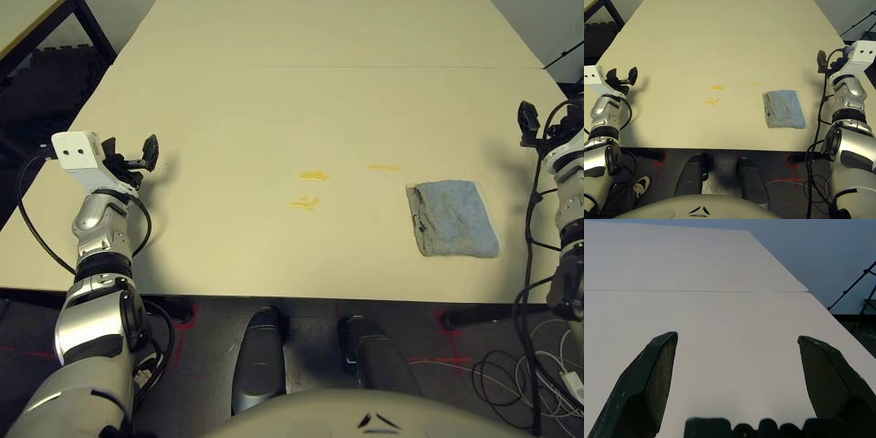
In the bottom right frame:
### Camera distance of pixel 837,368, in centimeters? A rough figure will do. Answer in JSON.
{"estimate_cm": 9}

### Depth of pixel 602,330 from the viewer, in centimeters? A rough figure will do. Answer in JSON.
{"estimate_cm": 29}

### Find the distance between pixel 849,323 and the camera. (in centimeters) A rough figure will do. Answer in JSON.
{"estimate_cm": 182}

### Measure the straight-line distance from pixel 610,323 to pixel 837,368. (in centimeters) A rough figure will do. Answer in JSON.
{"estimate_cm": 30}

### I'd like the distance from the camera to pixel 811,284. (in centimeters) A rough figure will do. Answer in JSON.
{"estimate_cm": 145}

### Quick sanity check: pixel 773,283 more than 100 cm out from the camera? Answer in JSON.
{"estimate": false}

